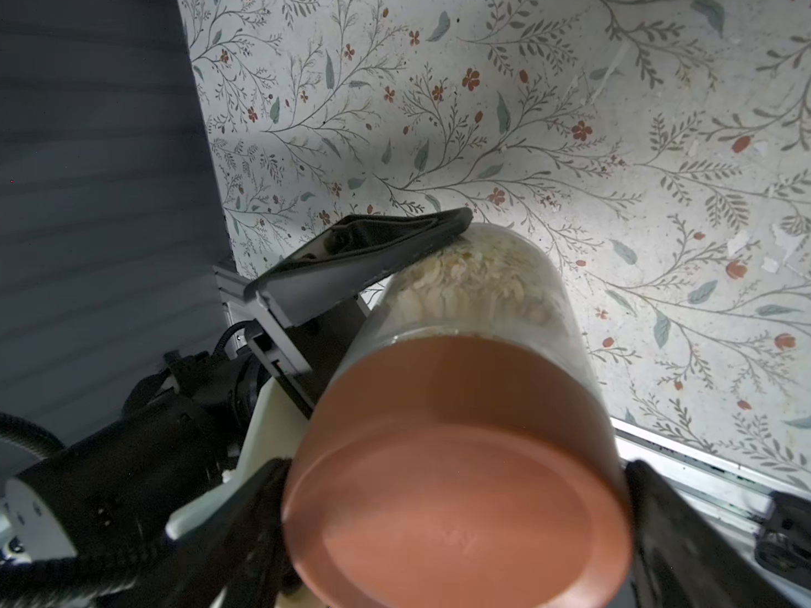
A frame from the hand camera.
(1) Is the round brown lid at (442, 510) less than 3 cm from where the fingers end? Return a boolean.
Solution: True
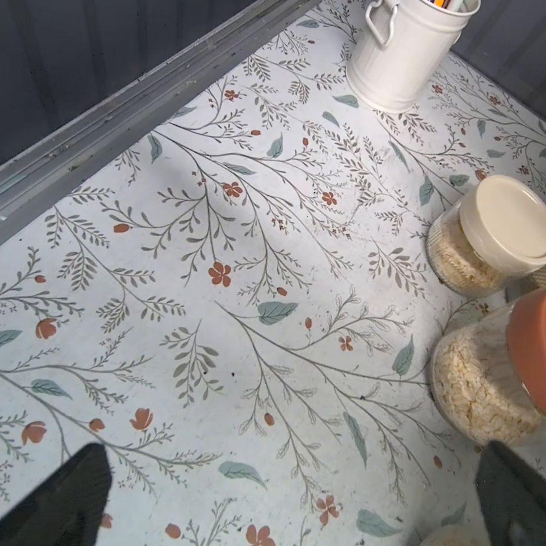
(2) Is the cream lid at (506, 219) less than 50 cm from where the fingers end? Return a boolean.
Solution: True
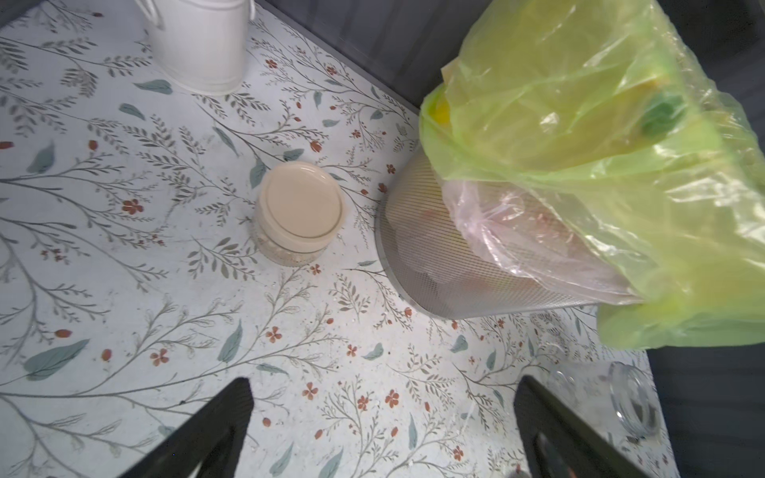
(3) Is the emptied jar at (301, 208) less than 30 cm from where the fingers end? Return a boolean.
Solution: True
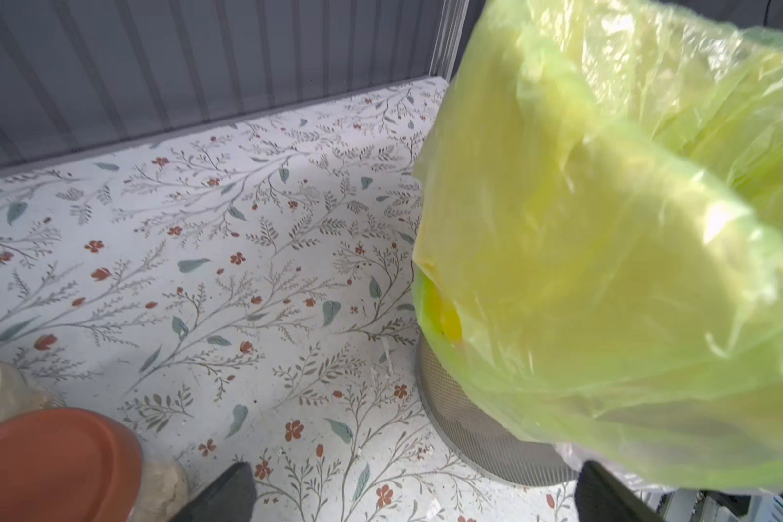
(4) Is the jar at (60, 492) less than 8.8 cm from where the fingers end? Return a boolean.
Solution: False
